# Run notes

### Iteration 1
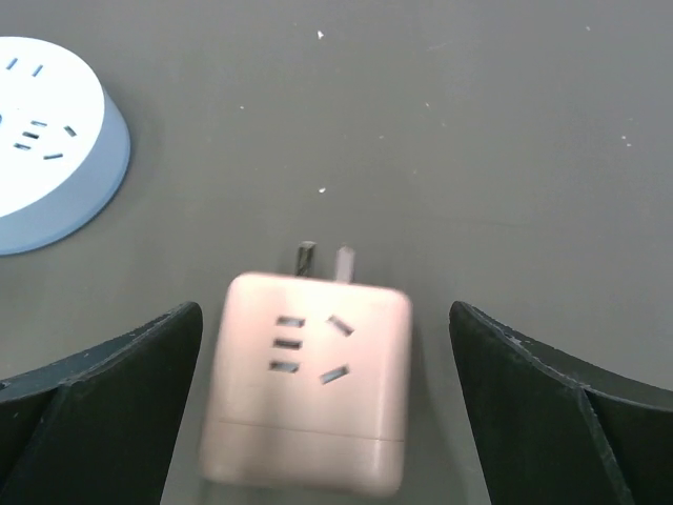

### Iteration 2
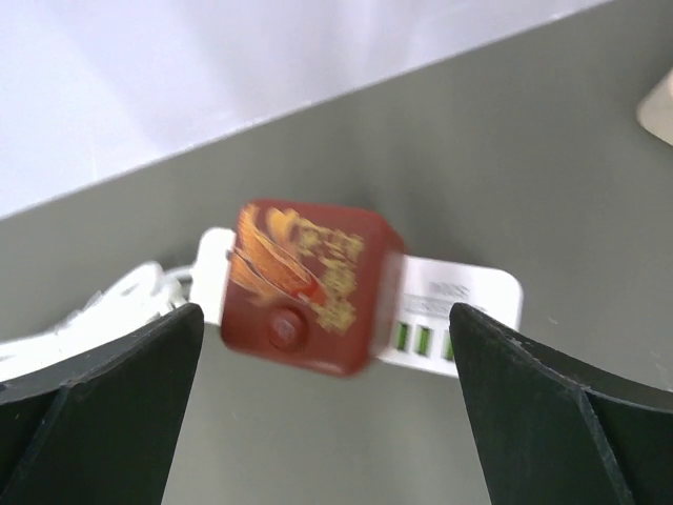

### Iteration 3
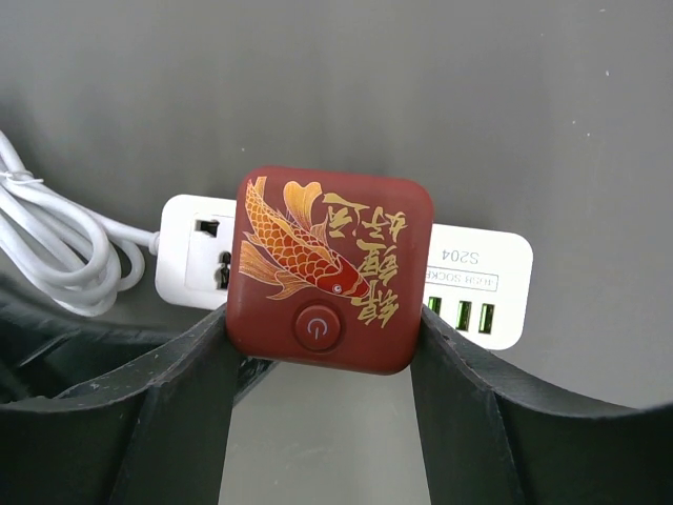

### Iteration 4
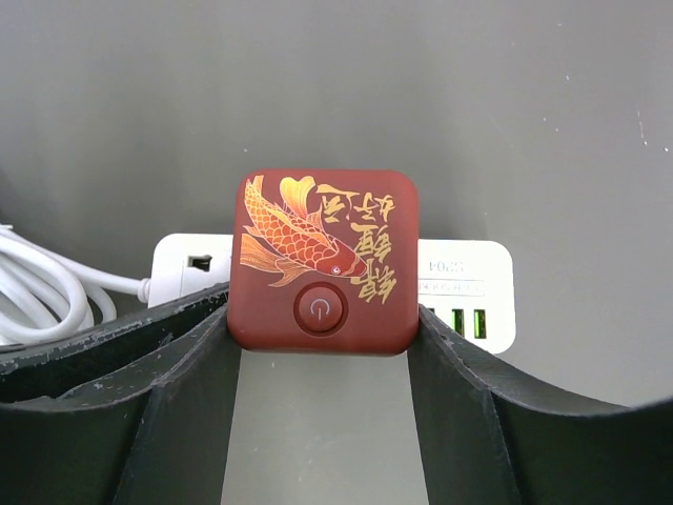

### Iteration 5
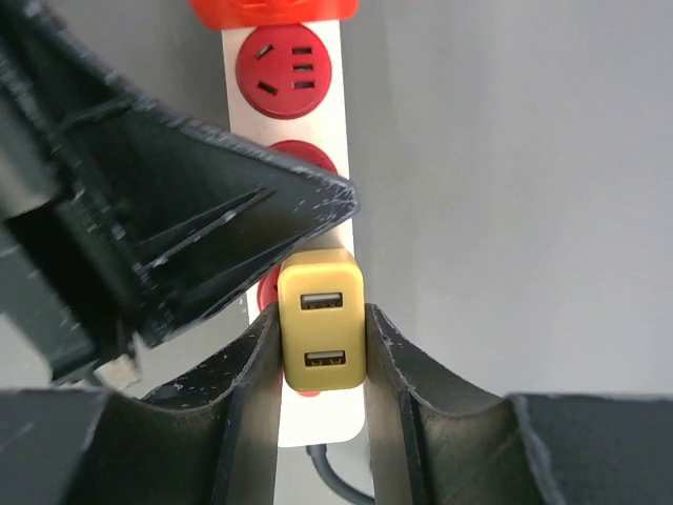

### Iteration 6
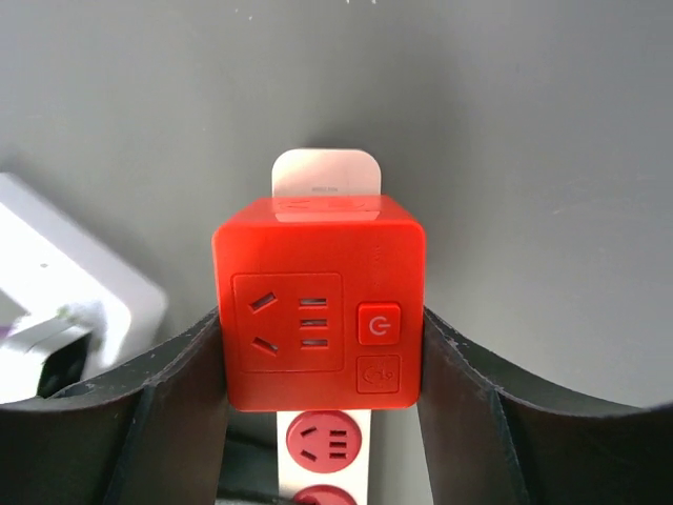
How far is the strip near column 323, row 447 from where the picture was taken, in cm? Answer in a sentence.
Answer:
Its depth is about 19.1 centimeters.
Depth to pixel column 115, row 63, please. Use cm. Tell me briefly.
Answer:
23.4 centimeters.
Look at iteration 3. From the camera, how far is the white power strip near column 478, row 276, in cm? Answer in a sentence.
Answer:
The camera is 17.3 centimeters from the white power strip near column 478, row 276.
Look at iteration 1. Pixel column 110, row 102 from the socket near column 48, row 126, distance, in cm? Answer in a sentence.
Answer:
It's about 3.1 centimeters.
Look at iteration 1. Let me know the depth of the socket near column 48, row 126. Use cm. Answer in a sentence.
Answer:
I'd estimate 18.2 centimeters.
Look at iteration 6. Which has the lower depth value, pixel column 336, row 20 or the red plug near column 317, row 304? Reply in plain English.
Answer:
The red plug near column 317, row 304, by the look of it.
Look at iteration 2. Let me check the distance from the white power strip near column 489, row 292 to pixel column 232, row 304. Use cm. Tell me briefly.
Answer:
Estimated: 10.6 centimeters.
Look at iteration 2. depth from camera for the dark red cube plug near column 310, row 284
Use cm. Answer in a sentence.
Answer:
The depth is 13.6 centimeters.
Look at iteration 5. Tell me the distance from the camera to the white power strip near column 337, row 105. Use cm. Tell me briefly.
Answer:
About 16.3 centimeters from the camera.
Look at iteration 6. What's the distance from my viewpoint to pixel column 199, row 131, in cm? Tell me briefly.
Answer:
22.5 centimeters from the camera.
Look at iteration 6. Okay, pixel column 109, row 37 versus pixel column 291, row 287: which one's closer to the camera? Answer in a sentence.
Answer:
Pixel column 291, row 287 is closer to the camera.
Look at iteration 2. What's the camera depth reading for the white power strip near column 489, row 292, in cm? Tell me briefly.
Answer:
17.5 centimeters from the camera.
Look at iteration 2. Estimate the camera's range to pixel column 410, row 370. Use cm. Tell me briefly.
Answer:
Somewhere near 21.3 centimeters.
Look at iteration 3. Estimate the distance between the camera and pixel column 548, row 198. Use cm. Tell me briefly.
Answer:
Estimated at 19.5 centimeters.
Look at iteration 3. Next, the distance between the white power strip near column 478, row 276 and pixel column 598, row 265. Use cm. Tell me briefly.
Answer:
Around 6.7 centimeters.
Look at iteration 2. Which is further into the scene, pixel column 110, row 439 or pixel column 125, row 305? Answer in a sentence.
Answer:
Pixel column 125, row 305, it's more distant.
